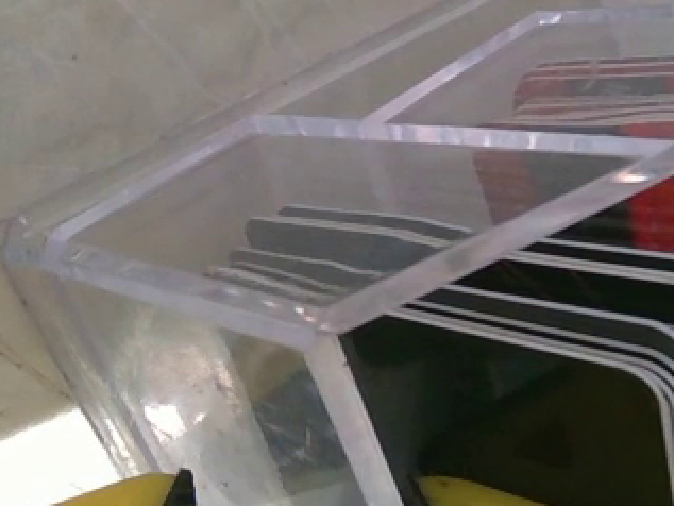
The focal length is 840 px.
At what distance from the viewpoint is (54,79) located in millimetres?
91

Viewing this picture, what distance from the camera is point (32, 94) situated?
90 mm

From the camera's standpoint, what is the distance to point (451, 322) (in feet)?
0.25

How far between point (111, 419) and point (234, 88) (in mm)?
45

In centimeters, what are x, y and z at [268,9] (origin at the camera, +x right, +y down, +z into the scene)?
(-0.8, -3.0, 10.0)

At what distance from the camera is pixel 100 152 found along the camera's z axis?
0.314 feet

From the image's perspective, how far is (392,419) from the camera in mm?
84

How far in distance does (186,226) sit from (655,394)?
0.06 meters

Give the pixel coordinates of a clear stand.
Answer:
[262,243]

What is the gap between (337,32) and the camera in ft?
0.35

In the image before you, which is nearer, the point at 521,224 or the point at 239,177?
the point at 521,224

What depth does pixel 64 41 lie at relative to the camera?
0.09m

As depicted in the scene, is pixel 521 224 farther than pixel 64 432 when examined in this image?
No

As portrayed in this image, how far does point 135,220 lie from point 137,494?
3.2cm

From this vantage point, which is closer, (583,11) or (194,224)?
(194,224)

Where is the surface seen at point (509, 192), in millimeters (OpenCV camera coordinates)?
(16, -6, 78)

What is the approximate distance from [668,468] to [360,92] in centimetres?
6.0

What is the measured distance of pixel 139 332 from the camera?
10.2cm
